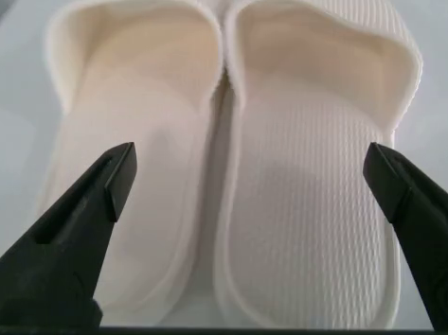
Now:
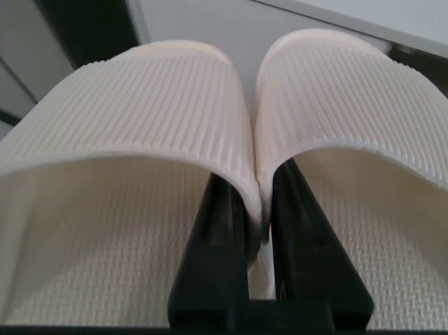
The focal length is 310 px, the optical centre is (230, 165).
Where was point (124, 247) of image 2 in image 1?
out of view
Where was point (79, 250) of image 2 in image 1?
out of view
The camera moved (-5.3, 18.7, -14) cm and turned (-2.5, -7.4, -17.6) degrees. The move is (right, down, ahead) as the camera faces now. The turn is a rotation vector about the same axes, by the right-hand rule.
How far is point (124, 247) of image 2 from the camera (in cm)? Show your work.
Match in image 1: out of view, so can't triangulate
Estimated depth: about 19.2 cm
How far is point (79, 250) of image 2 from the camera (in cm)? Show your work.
Match in image 1: out of view, so can't triangulate
Estimated depth: about 19.3 cm
